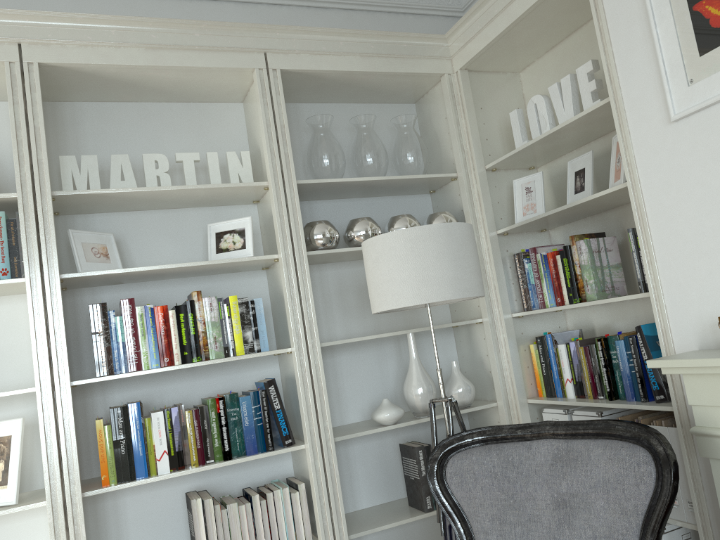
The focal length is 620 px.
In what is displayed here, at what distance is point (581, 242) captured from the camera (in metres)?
2.63

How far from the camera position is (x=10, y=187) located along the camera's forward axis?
266cm

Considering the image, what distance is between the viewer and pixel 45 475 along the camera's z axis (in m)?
2.21

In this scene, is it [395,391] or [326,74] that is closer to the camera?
[326,74]

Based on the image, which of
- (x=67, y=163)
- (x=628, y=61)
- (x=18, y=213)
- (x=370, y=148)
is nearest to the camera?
(x=628, y=61)

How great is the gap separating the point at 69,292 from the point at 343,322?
1.26 metres

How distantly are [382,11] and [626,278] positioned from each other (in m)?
1.97

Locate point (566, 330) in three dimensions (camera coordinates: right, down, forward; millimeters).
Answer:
(1033, 304, 3120)

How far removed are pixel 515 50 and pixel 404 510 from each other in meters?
2.23

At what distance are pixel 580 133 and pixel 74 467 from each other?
7.89ft

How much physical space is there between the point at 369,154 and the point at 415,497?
1.64 m

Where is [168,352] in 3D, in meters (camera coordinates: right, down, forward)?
(-0.77, 0.33, 2.51)

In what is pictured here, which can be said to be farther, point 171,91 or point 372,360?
point 372,360

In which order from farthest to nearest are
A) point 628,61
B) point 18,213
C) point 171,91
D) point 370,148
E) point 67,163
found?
point 370,148 > point 171,91 > point 67,163 > point 18,213 > point 628,61

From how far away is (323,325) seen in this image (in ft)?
10.1

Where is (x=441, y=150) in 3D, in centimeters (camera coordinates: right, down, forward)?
(43, -63, 328)

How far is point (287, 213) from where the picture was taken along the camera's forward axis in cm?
273

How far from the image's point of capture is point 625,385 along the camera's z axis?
245cm

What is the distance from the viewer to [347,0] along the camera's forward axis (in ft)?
11.1

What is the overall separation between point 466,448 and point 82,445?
160 centimetres

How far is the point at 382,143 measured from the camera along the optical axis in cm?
313

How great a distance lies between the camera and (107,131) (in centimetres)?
285

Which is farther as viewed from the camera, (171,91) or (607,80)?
(171,91)
